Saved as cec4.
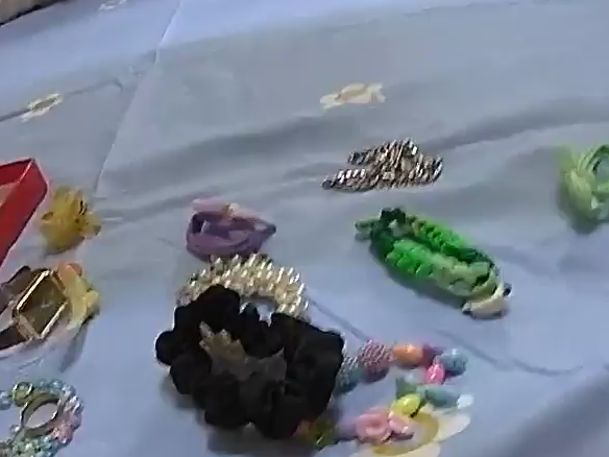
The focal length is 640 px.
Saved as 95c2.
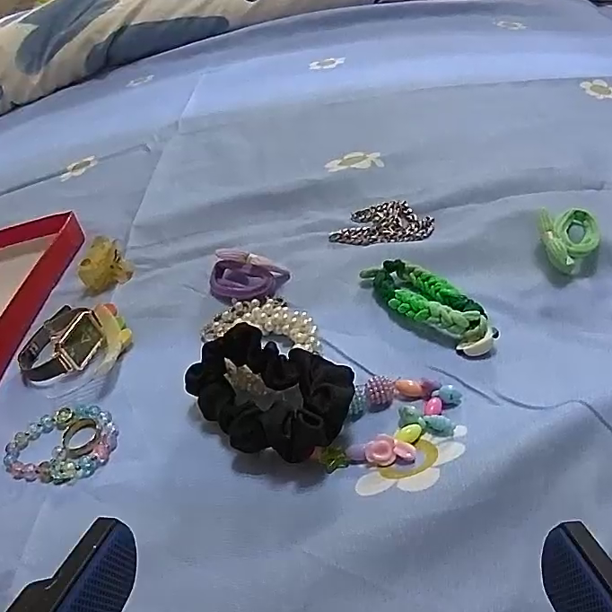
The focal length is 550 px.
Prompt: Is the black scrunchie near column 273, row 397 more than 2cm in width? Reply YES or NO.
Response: YES

